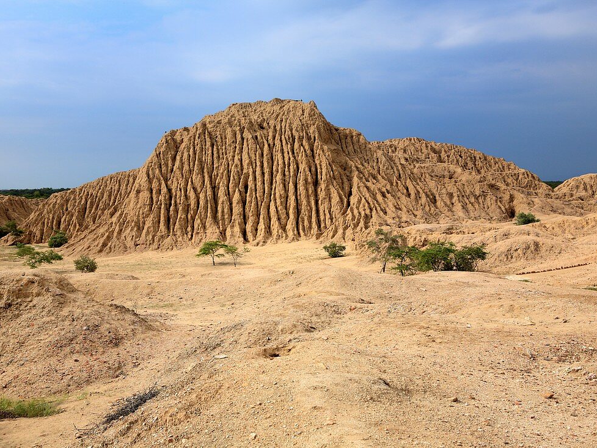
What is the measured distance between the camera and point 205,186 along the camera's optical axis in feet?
144

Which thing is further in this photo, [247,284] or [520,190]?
[520,190]

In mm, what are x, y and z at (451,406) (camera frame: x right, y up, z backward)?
(2078, -2470, -5573)

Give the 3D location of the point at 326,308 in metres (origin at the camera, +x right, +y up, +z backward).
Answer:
(0.80, -2.41, -11.64)

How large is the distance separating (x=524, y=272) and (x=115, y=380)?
2082cm

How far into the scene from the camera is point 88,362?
920 cm

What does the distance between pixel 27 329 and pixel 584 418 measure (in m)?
11.6

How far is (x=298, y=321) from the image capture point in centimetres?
990

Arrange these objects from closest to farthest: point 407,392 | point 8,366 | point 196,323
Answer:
1. point 407,392
2. point 8,366
3. point 196,323

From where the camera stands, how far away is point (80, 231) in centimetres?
4885

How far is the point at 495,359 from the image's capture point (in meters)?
7.35

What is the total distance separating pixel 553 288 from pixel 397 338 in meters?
8.97

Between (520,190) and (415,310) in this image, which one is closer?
(415,310)

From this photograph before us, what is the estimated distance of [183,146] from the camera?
46.7 metres

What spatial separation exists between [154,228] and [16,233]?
22.7m

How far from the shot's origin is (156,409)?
6033 millimetres

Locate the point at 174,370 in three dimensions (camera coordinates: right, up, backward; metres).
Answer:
(-2.56, -3.00, -8.28)

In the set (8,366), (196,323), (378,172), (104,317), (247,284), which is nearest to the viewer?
(8,366)

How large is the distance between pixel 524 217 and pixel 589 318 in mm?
31919

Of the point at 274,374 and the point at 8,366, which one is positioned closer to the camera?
the point at 274,374

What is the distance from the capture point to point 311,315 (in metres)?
10.7

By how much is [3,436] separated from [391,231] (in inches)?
1024

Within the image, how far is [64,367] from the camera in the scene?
352 inches
